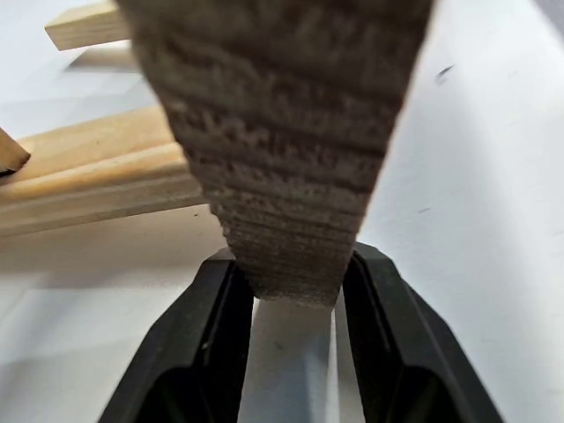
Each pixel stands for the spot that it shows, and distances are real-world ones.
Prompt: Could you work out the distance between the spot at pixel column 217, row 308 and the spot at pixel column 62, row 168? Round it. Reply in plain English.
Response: Roughly 0.09m.

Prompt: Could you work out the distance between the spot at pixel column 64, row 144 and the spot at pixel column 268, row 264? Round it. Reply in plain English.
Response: Roughly 0.10m.

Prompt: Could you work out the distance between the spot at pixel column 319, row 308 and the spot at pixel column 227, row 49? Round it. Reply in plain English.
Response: Roughly 0.08m.

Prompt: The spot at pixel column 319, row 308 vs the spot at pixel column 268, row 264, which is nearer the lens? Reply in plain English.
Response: The spot at pixel column 268, row 264.

